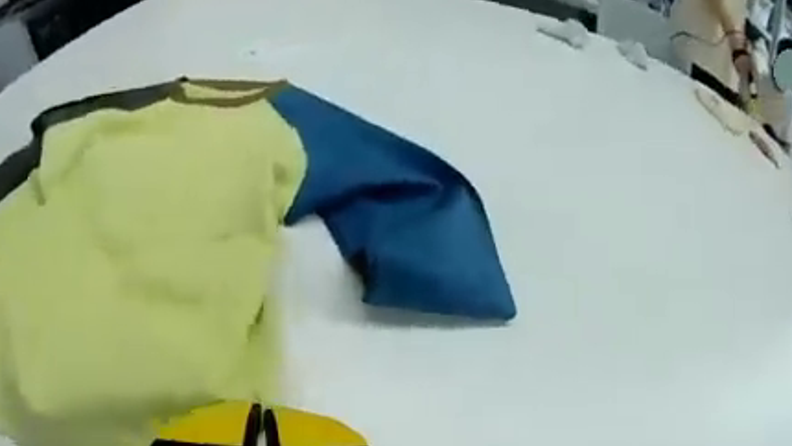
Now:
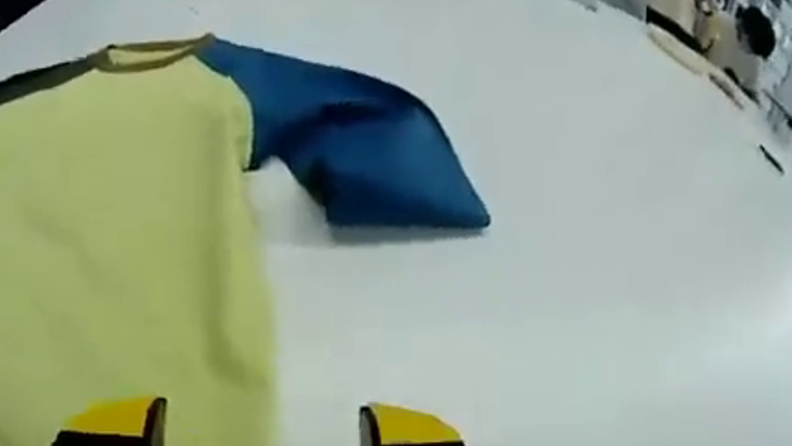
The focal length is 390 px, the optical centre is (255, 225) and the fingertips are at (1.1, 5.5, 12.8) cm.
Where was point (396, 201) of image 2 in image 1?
[432, 283]
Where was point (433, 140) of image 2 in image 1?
[475, 225]
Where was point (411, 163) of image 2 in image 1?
[451, 247]
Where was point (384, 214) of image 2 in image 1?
[420, 299]
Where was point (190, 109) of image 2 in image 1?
[254, 153]
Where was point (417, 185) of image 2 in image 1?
[453, 269]
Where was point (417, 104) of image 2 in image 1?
[464, 184]
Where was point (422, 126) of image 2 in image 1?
[467, 209]
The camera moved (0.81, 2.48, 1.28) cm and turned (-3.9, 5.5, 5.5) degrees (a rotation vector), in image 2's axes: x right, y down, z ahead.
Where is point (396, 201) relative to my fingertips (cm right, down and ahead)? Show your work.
Same point in image 1: (432, 283)
Lens distortion: too large to triangulate
Depth by eye ≈ 20.9 cm
Right of the camera ≈ 8.0 cm
Down from the camera ≈ -1.4 cm
Offset = (right, down, depth) - fingertips = (8.0, -1.4, 20.9) - (1.1, 5.5, 12.8) = (6.9, -6.9, 8.1) cm
If I closed now, would that point be between the fingertips? no
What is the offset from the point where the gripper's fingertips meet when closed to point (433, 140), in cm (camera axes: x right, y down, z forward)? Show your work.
Same point in image 1: (475, 225)
Lens distortion: too large to triangulate
Depth by eye ≈ 24.2 cm
Right of the camera ≈ 12.2 cm
Down from the camera ≈ -5.8 cm
Offset = (right, down, depth) - fingertips = (12.2, -5.8, 24.2) - (1.1, 5.5, 12.8) = (11.1, -11.3, 11.4) cm
If I closed now, would that point be between the fingertips? no
